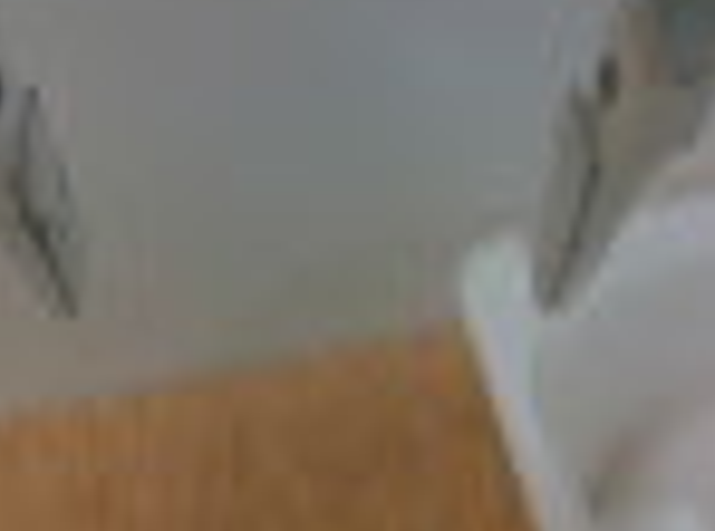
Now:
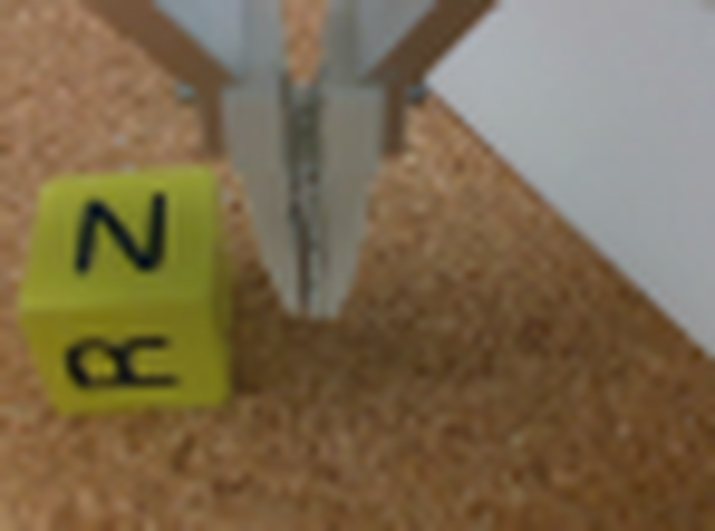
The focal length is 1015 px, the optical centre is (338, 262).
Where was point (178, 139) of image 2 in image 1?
out of view
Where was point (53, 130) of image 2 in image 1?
out of view
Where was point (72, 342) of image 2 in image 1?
out of view
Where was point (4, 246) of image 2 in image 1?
out of view
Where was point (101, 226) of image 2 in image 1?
out of view
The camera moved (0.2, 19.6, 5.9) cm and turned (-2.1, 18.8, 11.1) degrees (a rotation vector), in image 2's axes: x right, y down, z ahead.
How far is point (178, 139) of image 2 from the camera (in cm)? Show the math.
In image 1: out of view, so can't triangulate
Depth: about 25.8 cm
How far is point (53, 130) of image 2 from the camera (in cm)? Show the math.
In image 1: out of view, so can't triangulate
Depth: about 26.2 cm
